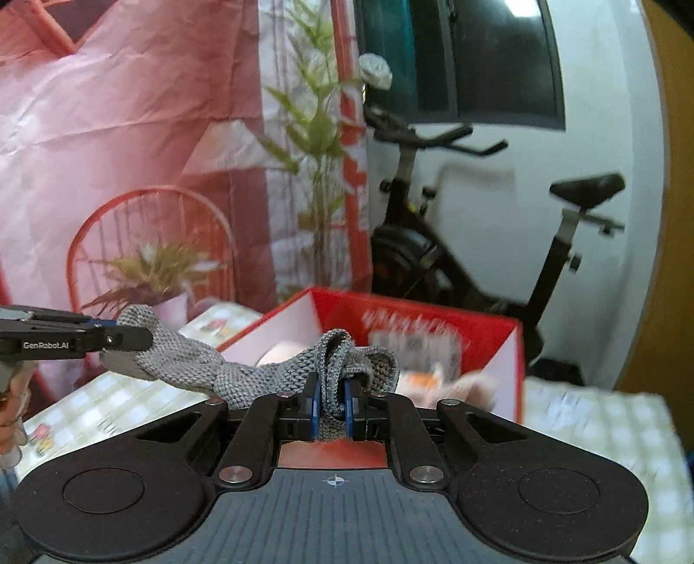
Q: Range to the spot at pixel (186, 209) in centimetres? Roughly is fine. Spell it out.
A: Sixty-four centimetres
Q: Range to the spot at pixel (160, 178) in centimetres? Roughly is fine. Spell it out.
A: Fifty-seven centimetres
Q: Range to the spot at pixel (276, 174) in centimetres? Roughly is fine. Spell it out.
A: Seventy-eight centimetres
